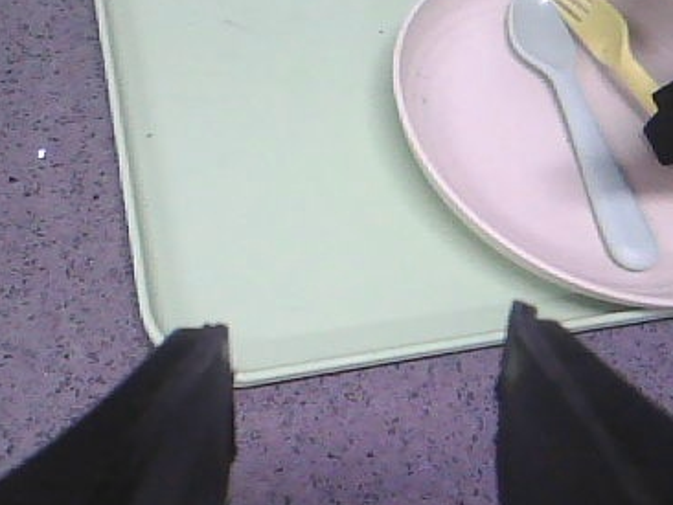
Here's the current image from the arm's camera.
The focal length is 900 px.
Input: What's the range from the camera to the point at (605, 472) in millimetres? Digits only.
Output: 84
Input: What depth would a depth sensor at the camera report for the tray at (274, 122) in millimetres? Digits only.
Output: 389
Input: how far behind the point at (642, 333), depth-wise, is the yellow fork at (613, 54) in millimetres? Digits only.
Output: 59
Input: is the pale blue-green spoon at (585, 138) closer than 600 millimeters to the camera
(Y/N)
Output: Y
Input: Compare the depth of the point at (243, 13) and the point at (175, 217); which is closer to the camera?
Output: point at (175, 217)
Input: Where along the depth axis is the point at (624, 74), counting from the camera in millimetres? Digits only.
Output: 427
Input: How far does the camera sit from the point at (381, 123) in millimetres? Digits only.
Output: 401
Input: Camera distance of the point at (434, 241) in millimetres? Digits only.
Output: 372
